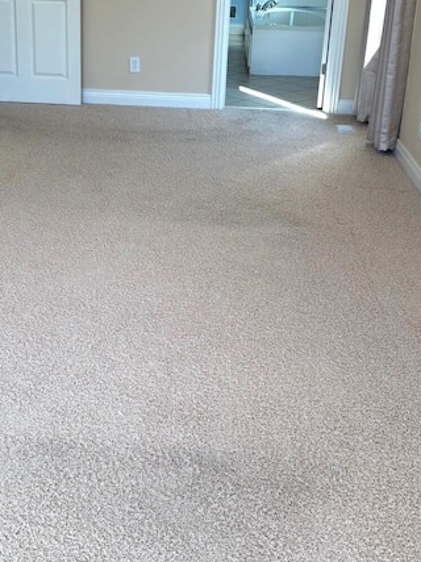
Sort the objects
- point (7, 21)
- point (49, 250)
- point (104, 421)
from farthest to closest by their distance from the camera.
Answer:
point (7, 21), point (49, 250), point (104, 421)

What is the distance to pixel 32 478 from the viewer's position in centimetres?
215

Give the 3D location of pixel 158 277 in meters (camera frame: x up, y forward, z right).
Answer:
(0.02, 3.33, -0.22)

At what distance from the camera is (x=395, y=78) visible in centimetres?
484

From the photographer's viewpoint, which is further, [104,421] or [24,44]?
[24,44]

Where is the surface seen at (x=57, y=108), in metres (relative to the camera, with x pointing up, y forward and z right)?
(1.29, 5.83, -1.15)

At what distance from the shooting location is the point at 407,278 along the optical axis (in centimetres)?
344

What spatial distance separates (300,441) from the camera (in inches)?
93.4

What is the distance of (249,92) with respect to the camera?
266 inches

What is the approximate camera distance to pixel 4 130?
5245mm

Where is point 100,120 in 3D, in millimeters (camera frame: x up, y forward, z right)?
(1155, 5609, -790)

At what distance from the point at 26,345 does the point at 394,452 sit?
4.12 ft

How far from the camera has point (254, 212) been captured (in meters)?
4.10

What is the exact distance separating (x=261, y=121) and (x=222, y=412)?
146 inches

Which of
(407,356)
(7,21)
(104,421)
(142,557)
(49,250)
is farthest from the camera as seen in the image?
(7,21)

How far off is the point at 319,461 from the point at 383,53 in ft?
10.9

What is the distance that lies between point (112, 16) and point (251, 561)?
4685 mm

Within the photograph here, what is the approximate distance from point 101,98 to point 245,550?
15.1ft

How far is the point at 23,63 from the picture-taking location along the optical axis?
581 centimetres

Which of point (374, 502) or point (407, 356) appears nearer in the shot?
point (374, 502)

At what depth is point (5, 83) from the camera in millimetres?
5880

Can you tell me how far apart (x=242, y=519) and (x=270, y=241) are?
187cm

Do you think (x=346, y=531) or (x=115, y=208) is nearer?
(x=346, y=531)
